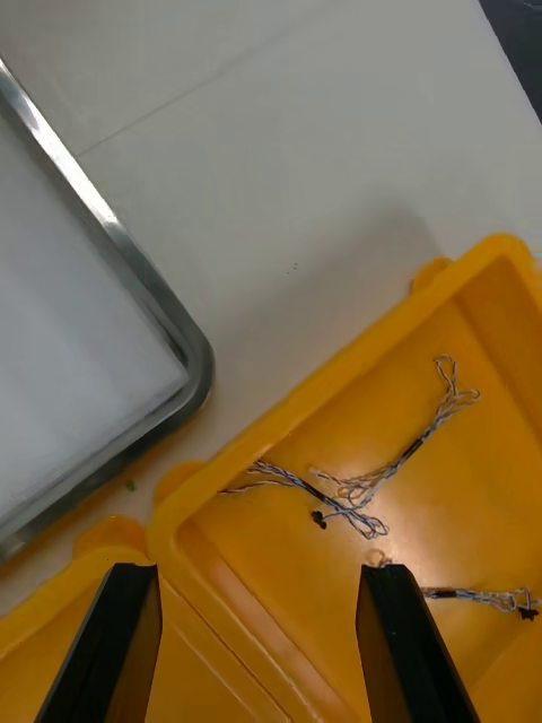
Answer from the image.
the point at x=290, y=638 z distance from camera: 32.8 cm.
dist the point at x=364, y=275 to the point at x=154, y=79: 19.9 cm.
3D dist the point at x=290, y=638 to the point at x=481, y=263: 29.8 cm.
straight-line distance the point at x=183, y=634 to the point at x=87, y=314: 19.8 cm.
